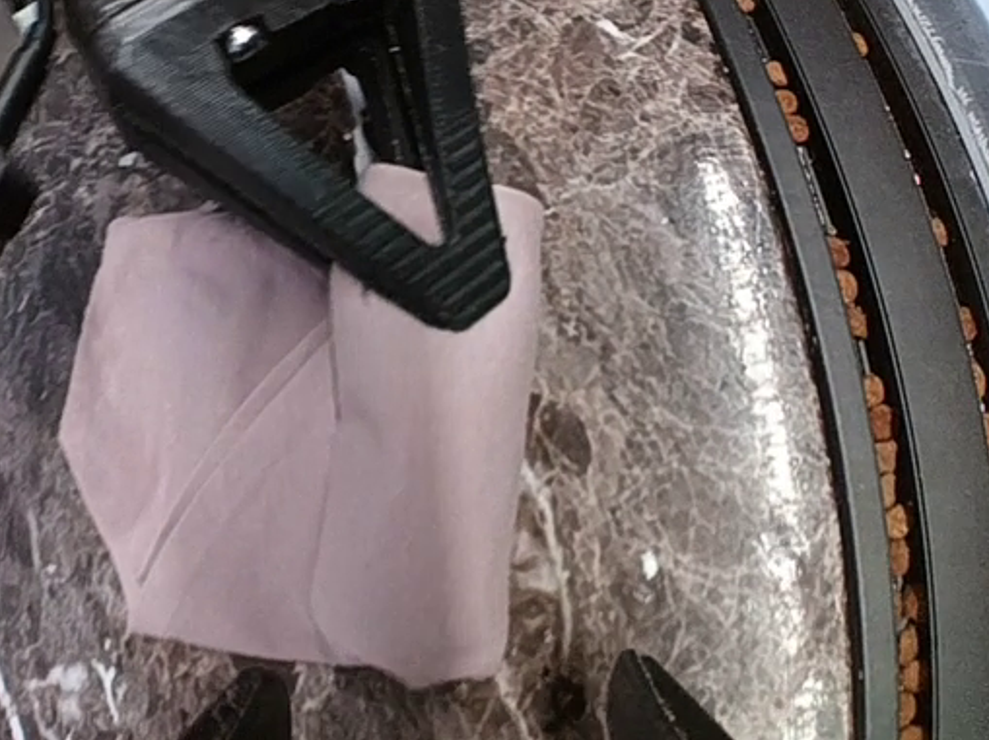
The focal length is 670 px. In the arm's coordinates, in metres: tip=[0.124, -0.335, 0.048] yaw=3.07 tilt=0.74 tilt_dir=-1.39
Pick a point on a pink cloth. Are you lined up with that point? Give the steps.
Pink cloth: at (292, 455)
Spot straight below the gripper: (483, 663)
Error right in the picture ≈ -0.045 m
Error up in the picture ≈ 0.044 m
Picture right, in the arm's axes = (cos(yaw), sin(yaw)) = (cos(3.07), sin(3.07)) = (-0.997, 0.072)
Picture up, in the arm's axes = (-sin(yaw), cos(yaw)) = (-0.072, -0.997)
Move = error right × picture right + error up × picture up = -0.045 × (-0.997, 0.072) + 0.044 × (-0.072, -0.997) = (0.042, -0.047) m
Goal = tip + move = (0.124, -0.335) + (0.042, -0.047) = (0.166, -0.382) m
Length of the move = √(0.042² + (-0.047)²) = 0.063 m
Lined up (within 0.02 m)? 0.063 ≥ 0.02, so no
